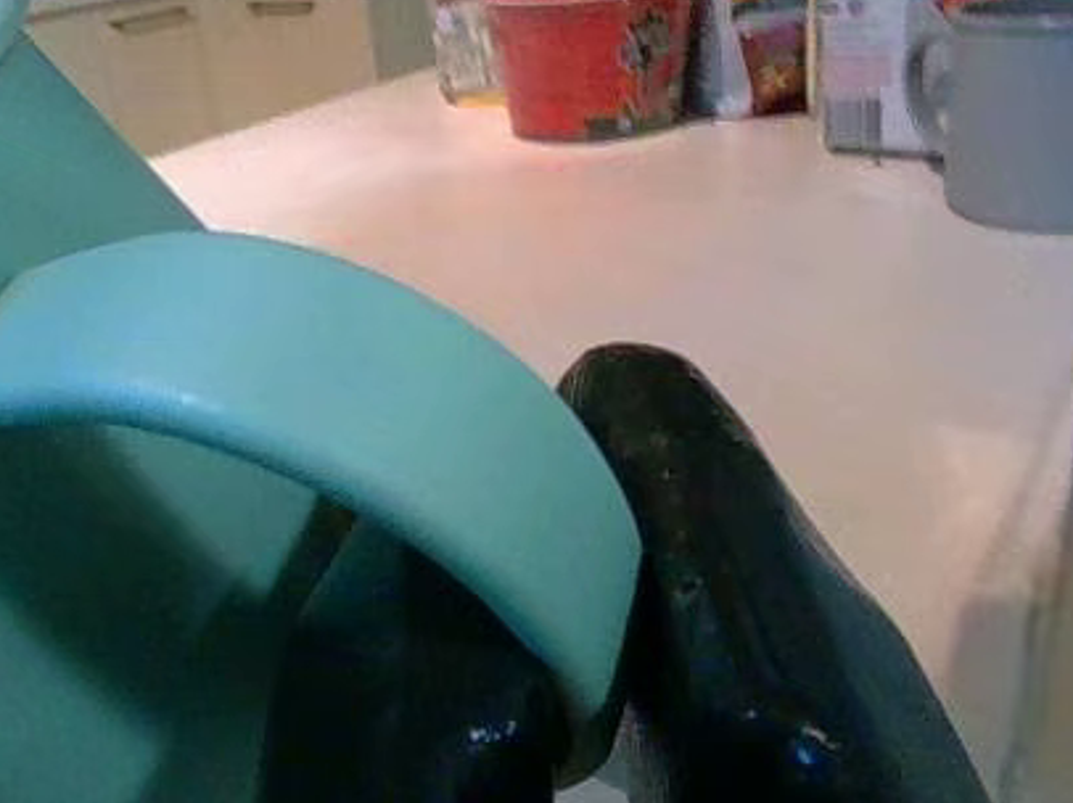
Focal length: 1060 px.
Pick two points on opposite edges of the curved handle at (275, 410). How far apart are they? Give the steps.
Real size: about 4.5 cm
Edges: (5, 289), (634, 571)
Apparent size = sqrt((634 - 5)^2 + (571 - 289)^2) = 689 px
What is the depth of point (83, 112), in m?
0.089
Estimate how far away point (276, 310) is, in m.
0.063
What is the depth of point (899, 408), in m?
0.301
